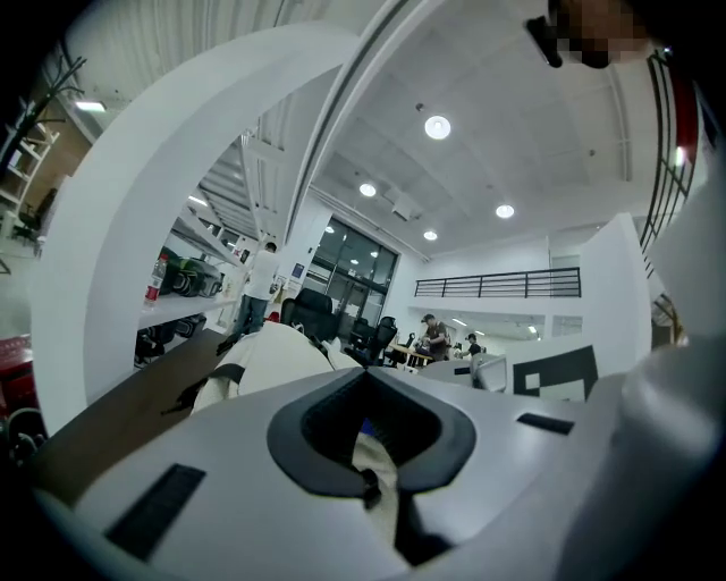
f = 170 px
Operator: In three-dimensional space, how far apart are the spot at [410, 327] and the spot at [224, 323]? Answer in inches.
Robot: Straight line: 265.8in.
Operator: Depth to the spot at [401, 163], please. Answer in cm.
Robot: Looks like 462.5cm.
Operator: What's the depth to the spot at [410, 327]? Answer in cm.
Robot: 725.8cm or so.
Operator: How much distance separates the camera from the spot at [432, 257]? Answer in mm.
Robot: 7680mm or so.
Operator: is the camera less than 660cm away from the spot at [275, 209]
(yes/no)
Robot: Yes
